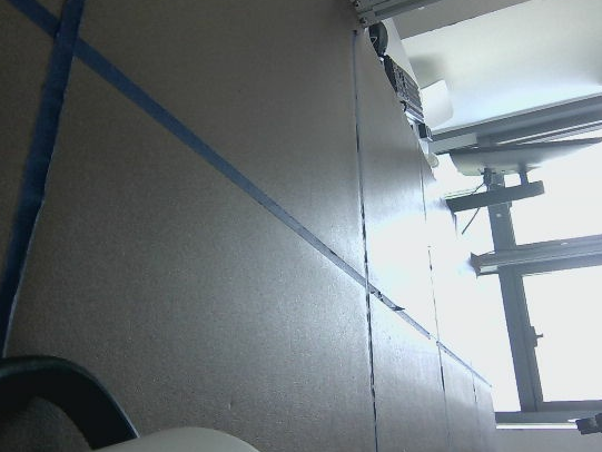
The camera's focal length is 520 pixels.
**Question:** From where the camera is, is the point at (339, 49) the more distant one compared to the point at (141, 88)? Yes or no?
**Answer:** yes

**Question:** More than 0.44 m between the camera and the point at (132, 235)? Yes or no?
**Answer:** no

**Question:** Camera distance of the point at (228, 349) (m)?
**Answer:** 0.288

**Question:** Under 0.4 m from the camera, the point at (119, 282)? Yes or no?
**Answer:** yes

